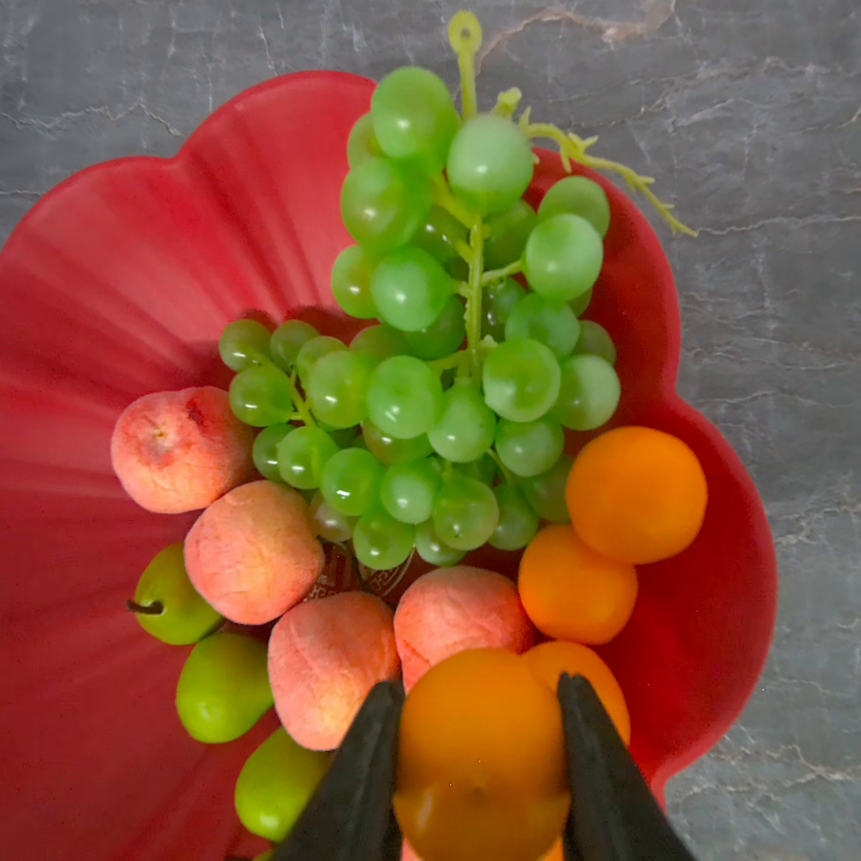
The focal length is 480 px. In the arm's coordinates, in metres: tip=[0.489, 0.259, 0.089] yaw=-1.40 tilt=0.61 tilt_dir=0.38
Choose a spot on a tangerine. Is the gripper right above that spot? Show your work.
Tangerine: pixel (478, 735)
Going straight down, the gripper lands at: (481, 704)
Offset right in the picture: about 0.002 m
Offset up in the picture: about 0.003 m
Picture right, in the arm's axes = (cos(yaw), sin(yaw)) = (cos(-1.40), sin(-1.40)) = (0.170, -0.985)
Picture up, in the arm's axes = (-sin(yaw), cos(yaw)) = (0.985, 0.170)
Move = offset right * picture right + offset up * picture up = 0.002 * (0.170, -0.985) + 0.003 * (0.985, 0.170) = (0.003, -0.001) m
Goal = tip + move = (0.489, 0.259) + (0.003, -0.001) = (0.492, 0.258) m
Length of the move = sqrt(0.003^2 + (-0.001)^2) = 0.003 m
Lined up (within 0.02 m)? 0.003 < 0.02, so yes
